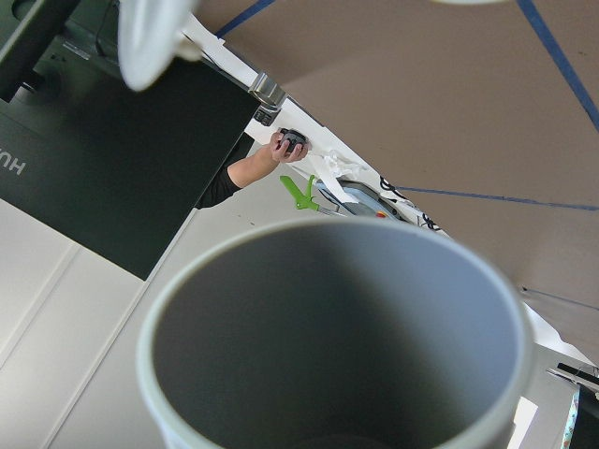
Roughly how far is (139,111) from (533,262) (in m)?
0.703

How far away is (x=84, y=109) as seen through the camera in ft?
1.982

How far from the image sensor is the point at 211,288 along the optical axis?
0.395ft

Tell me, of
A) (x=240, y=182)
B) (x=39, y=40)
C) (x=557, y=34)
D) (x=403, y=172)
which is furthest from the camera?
(x=240, y=182)

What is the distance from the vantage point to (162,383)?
0.099 meters

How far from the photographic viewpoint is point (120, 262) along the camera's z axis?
0.595 meters

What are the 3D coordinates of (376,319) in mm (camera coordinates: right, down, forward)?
(25, 32, 141)

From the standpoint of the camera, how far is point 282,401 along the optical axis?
141 millimetres

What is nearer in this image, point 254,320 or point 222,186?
point 254,320

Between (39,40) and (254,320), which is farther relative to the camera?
(39,40)

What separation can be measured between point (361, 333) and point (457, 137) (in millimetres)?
434

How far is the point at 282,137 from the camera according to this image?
3.655ft

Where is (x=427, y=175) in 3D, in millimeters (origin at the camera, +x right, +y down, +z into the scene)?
(194, -73, 665)

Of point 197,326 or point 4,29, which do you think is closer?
point 197,326

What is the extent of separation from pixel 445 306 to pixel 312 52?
44.9 centimetres

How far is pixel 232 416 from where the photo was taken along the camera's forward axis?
12.3 centimetres

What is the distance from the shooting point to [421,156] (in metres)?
0.618

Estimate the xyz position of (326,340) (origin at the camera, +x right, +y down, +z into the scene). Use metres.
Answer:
(0.009, 0.039, 0.145)

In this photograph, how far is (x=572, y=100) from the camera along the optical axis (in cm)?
36.6

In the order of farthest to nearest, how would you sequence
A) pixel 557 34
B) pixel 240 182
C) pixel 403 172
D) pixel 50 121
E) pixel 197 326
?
pixel 240 182
pixel 403 172
pixel 50 121
pixel 557 34
pixel 197 326

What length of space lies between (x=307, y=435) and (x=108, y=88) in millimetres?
601

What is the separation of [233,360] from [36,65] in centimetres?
63.5

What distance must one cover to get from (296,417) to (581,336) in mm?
1176
